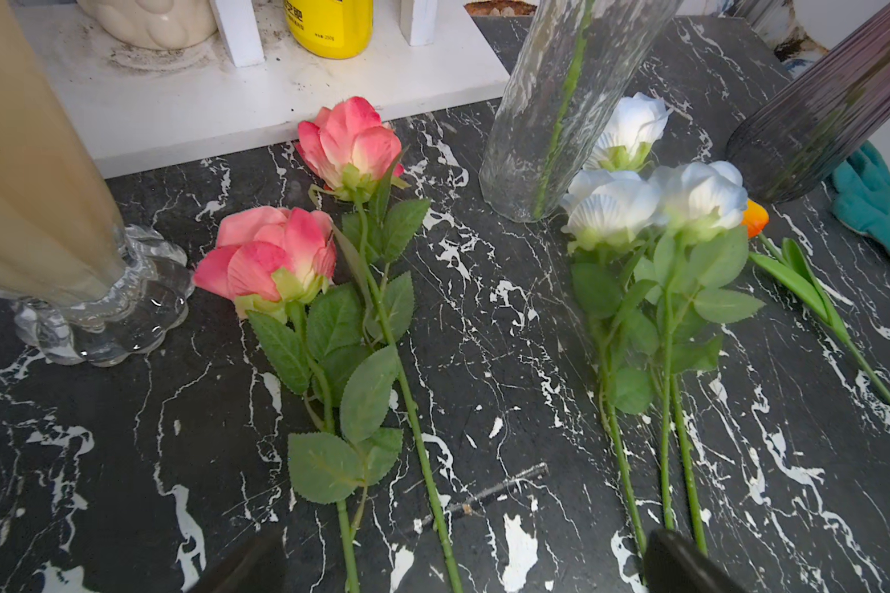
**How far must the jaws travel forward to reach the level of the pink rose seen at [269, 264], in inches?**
I'd say 6.3in.

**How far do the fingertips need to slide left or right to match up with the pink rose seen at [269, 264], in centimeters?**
Around 11.9cm left.

